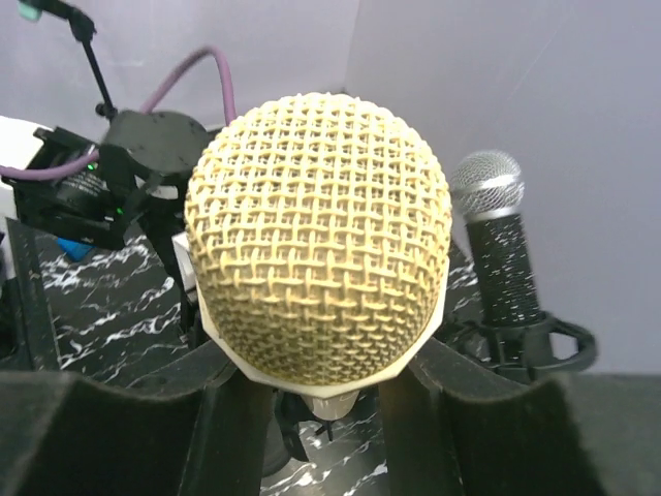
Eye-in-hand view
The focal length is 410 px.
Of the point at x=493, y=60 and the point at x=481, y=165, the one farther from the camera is the point at x=493, y=60.
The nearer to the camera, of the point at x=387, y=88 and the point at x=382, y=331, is the point at x=382, y=331.
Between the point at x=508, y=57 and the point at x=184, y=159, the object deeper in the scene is the point at x=508, y=57.
